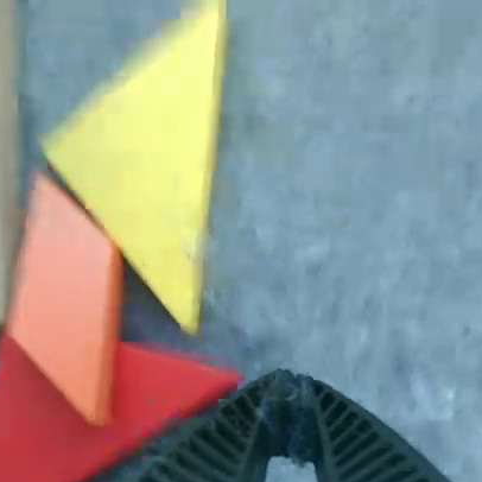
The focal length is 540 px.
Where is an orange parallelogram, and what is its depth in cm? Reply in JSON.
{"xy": [65, 298], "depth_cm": 15.0}
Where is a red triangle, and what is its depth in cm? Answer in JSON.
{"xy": [5, 476], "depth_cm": 14.6}
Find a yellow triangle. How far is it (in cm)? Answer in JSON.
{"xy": [160, 156], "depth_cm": 16.1}
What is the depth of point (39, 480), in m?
0.145
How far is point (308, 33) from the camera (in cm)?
17.2
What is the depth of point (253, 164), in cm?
16.5
